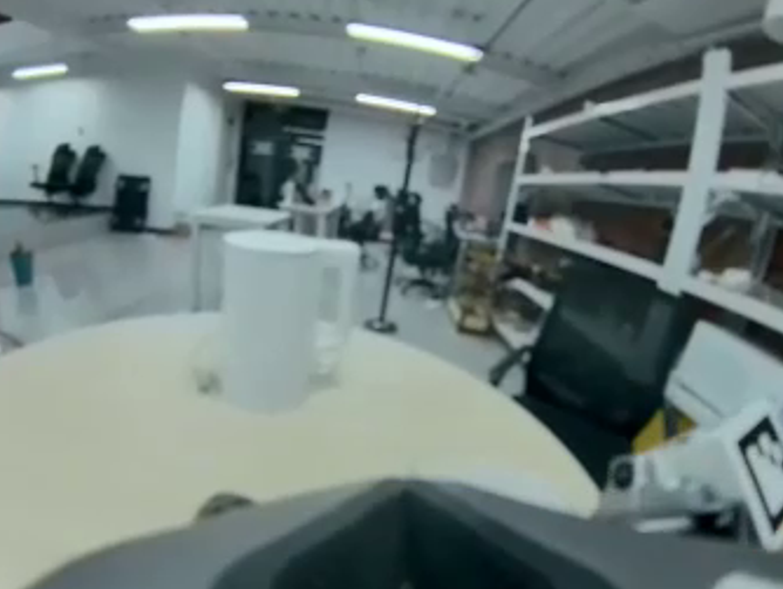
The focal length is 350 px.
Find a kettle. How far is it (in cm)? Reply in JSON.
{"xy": [273, 317], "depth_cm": 46.2}
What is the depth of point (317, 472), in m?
0.40
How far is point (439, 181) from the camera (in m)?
4.97
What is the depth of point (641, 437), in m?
1.06
